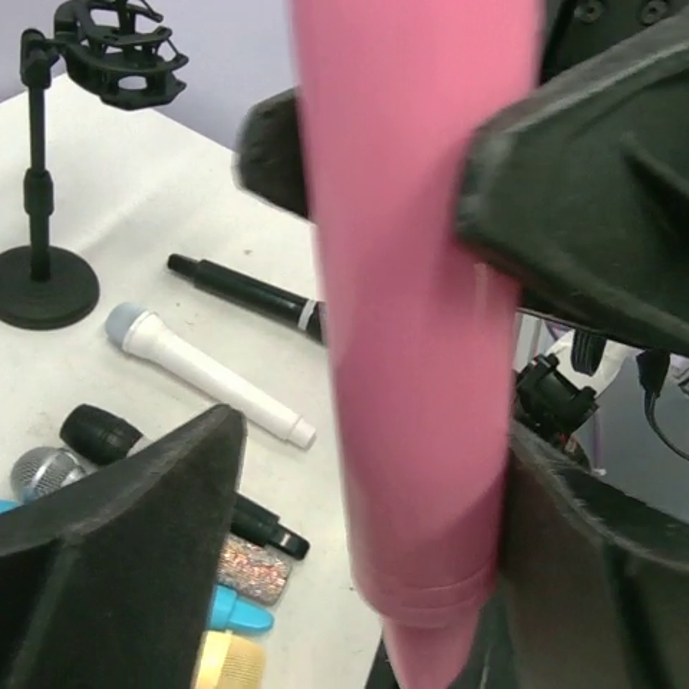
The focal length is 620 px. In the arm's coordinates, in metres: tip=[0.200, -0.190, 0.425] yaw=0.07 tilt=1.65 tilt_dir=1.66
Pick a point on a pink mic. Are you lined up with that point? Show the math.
Pink mic: pixel (416, 65)
Where the gripper would land if lowered straight down: (359, 422)
Gap right in the picture ≈ -0.023 m (measured in the arm's xy plane; from this camera angle, the point appears right of the landing spot)
Gap up in the picture ≈ -0.014 m (measured in the arm's xy plane; from this camera angle, the point appears above the landing spot)
Picture right, in the arm's axes = (cos(yaw), sin(yaw)) = (cos(0.07), sin(0.07)) = (0.998, 0.070)
Picture up, in the arm's axes = (-sin(yaw), cos(yaw)) = (-0.070, 0.998)
Move = gap right × picture right + gap up × picture up = -0.023 × (0.998, 0.070) + (-0.014) × (-0.070, 0.998) = (-0.022, -0.016) m
Target = tip + move = (0.200, -0.190) + (-0.022, -0.016) = (0.178, -0.206) m
Distance to move = √((-0.022)² + (-0.016)²) = 0.027 m
Lined up (within 0.02 m)? 0.027 ≥ 0.02, so no
